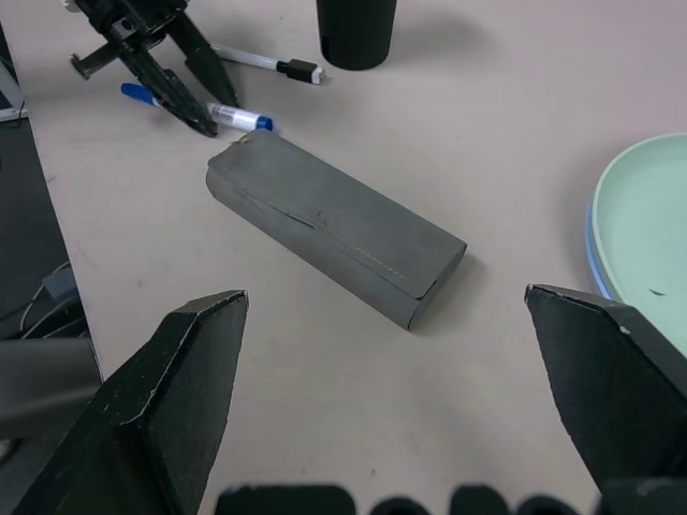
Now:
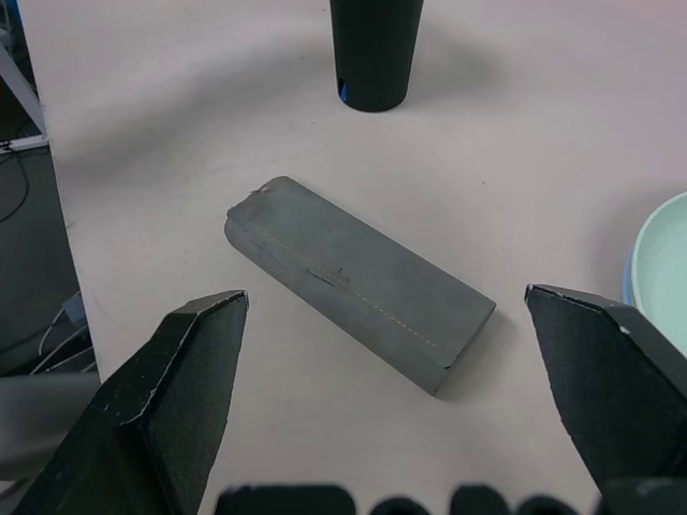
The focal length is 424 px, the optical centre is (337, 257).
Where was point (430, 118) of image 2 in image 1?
[409, 77]
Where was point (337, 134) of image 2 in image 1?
[317, 91]
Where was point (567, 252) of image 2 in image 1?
[536, 201]
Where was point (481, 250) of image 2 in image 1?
[455, 199]
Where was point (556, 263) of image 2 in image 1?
[526, 211]
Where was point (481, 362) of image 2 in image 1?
[453, 300]
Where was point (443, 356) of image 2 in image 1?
[416, 289]
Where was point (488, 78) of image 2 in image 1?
[466, 40]
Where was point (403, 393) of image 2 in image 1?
[378, 328]
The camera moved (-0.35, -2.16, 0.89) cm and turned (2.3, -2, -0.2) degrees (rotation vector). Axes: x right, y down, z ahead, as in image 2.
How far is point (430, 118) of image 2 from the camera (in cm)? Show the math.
In image 1: (409, 77)
Lens distortion: small
Corrected for the turn = (409, 77) rotated by (-2.3, 2, 0.2) degrees = (424, 96)
Parallax in y = 96 − 118 = -22 px
Pixels from centre = 96 − 257 = -161 px
Depth = (focal length × move down − pixels from centre × move ahead) ÷ parallax = (424 × (-2.16) − (-161) × 0.89) ÷ (-22) = (-915.84 − (-143.29)) ÷ (-22) = -772.55 ÷ (-22) = 35.1 cm
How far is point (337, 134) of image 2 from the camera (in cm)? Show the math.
In image 1: (317, 91)
Lens distortion: small
Corrected for the turn = (317, 91) rotated by (-2.3, 2, 0.2) degrees = (333, 110)
Parallax in y = 110 − 134 = -24 px
Pixels from centre = 110 − 257 = -147 px
Depth = (focal length × move down − pixels from centre × move ahead) ÷ parallax = (424 × (-2.16) − (-147) × 0.89) ÷ (-24) = (-915.84 − (-130.83)) ÷ (-24) = -785.01 ÷ (-24) = 32.7 cm
